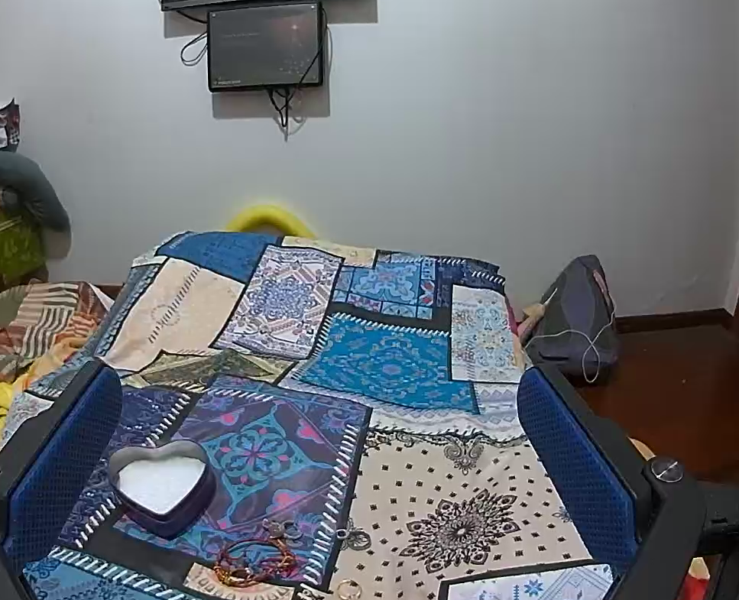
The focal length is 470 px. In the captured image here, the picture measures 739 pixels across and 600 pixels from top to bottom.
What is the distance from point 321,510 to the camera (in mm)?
415

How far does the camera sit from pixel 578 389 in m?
1.488

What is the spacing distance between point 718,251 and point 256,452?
212.4cm

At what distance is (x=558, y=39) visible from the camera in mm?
1379

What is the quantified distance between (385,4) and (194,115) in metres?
0.779

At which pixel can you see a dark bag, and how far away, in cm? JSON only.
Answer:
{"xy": [575, 319], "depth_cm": 152.6}

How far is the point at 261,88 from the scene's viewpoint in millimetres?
1416

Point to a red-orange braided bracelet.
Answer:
[257,563]

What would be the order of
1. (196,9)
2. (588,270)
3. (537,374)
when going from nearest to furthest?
1. (537,374)
2. (196,9)
3. (588,270)

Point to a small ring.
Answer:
(347, 588)

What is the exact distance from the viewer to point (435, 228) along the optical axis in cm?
166.7

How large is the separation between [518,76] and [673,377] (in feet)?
4.148

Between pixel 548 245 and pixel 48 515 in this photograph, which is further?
pixel 548 245

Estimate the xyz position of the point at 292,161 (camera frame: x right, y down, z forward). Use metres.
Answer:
(-0.264, -0.477, 1.569)

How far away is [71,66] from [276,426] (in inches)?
67.61

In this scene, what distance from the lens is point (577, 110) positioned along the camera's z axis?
58.27 inches

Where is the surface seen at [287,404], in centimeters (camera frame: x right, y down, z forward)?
(-9.2, 12.2, 53.2)

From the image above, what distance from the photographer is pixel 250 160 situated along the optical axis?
156.5 centimetres

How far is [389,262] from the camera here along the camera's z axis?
3.256ft

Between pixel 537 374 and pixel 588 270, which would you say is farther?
pixel 588 270
